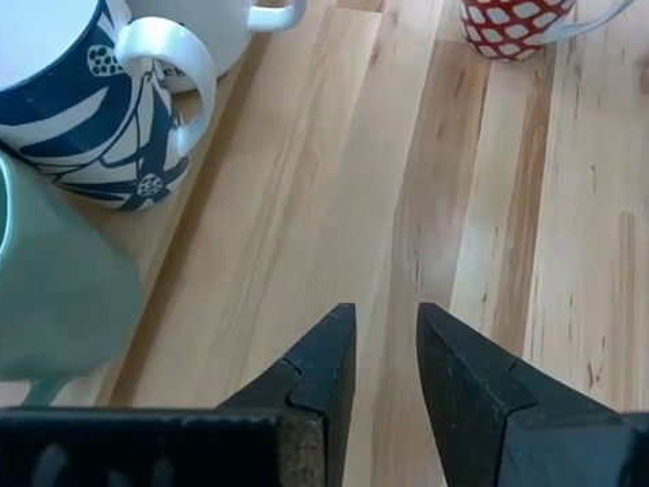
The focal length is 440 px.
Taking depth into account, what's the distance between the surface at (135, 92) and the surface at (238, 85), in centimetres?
15.5 cm.
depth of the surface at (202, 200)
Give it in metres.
0.298 m.
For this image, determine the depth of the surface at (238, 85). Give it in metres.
0.329 m.
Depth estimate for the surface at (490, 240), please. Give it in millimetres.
264 mm.
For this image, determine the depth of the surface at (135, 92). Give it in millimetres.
185 mm.
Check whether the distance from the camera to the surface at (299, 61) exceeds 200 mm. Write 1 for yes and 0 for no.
1
